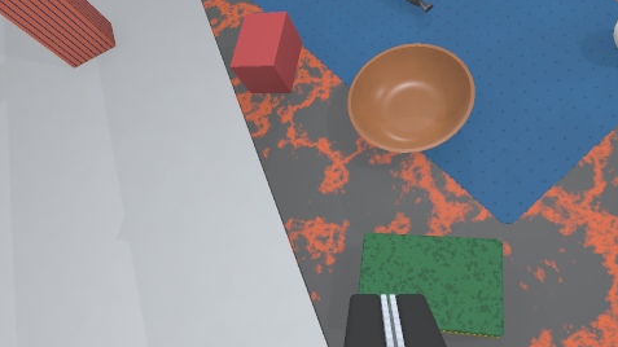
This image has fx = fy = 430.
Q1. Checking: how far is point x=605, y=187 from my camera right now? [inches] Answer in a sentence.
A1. Measured from the camera, point x=605, y=187 is 12.1 in away.

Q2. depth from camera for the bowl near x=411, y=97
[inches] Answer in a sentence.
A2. The bowl near x=411, y=97 has a depth from the camera of 15.2 in.

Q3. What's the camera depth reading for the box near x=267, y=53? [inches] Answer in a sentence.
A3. Measured from the camera, the box near x=267, y=53 is 15.9 in away.

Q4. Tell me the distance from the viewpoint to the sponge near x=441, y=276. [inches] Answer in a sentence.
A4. The z-distance from the camera to the sponge near x=441, y=276 is 11.5 in.

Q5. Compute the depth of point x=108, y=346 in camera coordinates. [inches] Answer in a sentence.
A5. Point x=108, y=346 appears at a camera distance of 48.6 in.

